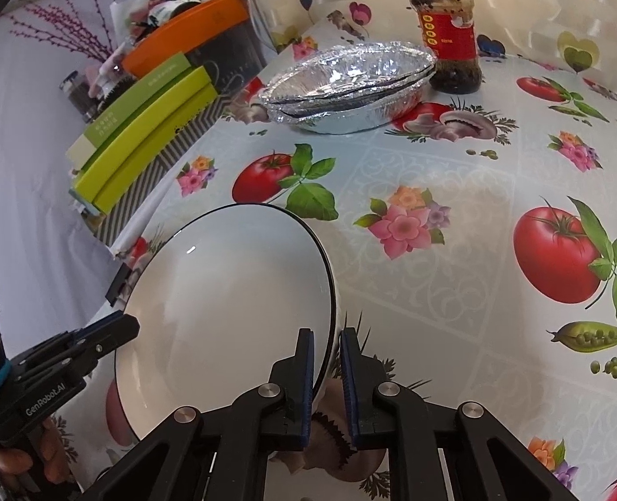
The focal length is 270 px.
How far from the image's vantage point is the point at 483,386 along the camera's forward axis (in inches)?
3.82

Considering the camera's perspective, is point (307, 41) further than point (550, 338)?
Yes

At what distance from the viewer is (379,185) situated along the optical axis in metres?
0.188

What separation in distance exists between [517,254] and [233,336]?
183mm

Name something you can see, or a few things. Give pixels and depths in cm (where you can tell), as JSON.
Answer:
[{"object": "red-lidded jar", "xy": [449, 36]}, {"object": "flowered tablecloth", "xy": [456, 240], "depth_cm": 14.4}]

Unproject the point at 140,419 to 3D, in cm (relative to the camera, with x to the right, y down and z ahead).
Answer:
(-11.5, 11.0, 13.1)

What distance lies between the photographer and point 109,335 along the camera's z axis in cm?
14.3

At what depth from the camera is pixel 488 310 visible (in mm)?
116

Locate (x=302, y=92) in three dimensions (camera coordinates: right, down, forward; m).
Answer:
(-0.010, -0.190, 0.288)

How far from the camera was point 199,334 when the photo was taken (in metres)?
0.179

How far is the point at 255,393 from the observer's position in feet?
0.241

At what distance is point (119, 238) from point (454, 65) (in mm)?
478

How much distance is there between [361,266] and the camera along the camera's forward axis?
6.24 inches

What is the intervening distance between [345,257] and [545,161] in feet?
0.592

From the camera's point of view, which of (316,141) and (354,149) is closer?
(354,149)

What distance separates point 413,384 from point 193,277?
17.5cm

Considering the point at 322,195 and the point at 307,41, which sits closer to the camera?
the point at 322,195

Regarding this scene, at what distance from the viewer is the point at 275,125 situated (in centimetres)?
30.4
